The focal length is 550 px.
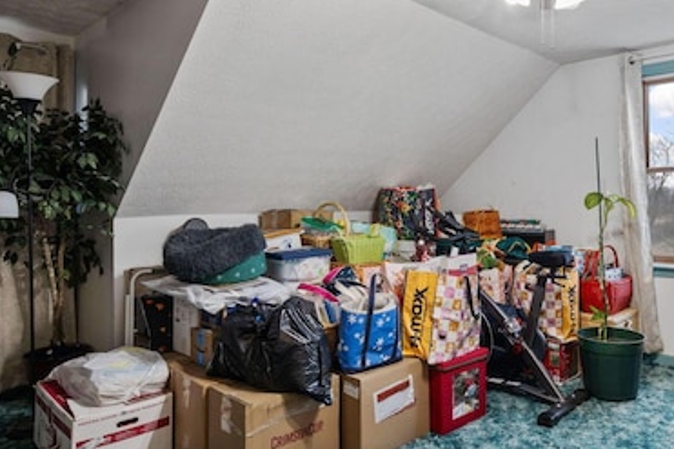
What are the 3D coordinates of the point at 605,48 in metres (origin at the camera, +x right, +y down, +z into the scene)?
(1.87, -1.23, 3.58)

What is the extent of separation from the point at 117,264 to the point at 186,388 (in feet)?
3.69

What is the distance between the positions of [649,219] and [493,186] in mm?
1318

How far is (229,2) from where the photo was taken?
2570mm

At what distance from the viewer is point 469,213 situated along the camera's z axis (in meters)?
4.29

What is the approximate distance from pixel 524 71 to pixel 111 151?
279 cm

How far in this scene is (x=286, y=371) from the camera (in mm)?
2243

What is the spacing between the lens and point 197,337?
2.81 m

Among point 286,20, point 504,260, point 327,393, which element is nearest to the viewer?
point 327,393

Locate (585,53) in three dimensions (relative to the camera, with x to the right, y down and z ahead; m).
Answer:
(1.80, -1.24, 3.74)

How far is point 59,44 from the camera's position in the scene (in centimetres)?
372

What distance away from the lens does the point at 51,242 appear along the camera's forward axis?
3648mm

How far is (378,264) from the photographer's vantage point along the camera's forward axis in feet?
11.1

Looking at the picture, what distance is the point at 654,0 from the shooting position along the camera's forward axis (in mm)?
2713

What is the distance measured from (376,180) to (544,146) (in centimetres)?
136

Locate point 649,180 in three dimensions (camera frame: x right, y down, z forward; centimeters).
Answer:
(226, -32, 368)

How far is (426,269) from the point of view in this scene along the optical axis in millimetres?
2937

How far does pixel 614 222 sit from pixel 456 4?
1.97 metres

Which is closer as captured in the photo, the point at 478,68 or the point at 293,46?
the point at 293,46

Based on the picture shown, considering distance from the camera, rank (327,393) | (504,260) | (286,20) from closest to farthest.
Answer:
1. (327,393)
2. (286,20)
3. (504,260)

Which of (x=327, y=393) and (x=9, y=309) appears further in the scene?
(x=9, y=309)

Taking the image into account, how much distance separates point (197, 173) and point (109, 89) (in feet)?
2.22

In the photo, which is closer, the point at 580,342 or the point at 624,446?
the point at 624,446
